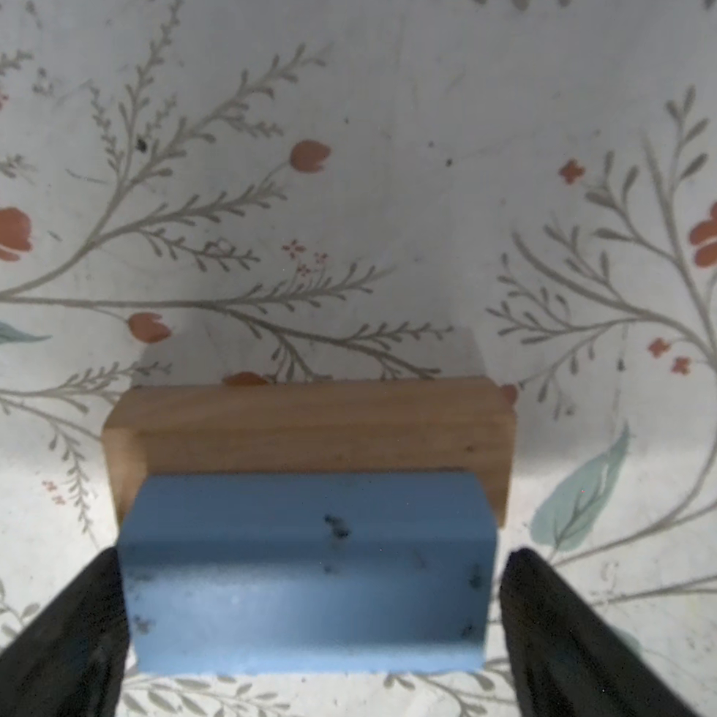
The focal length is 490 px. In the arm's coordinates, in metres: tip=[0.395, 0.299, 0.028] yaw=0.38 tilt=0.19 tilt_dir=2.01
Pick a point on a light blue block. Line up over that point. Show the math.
Light blue block: at (279, 574)
Spot straight below the gripper: (315, 575)
Offset right in the picture ~ -0.006 m
Offset up in the picture ~ 0.013 m
Picture right, in the arm's axes = (cos(yaw), sin(yaw)) = (cos(0.38), sin(0.38)) = (0.929, 0.371)
Picture up, in the arm's axes = (-sin(yaw), cos(yaw)) = (-0.371, 0.929)
Move = offset right * picture right + offset up * picture up = -0.006 * (0.929, 0.371) + 0.013 * (-0.371, 0.929) = (-0.010, 0.010) m
New position = tip + move = (0.395, 0.299) + (-0.010, 0.010) = (0.385, 0.309) m
Distance to move = sqrt((-0.010)**2 + 0.010**2) = 0.014 m
Lined up before the move (within 0.02 m)? 0.014 < 0.02, so yes
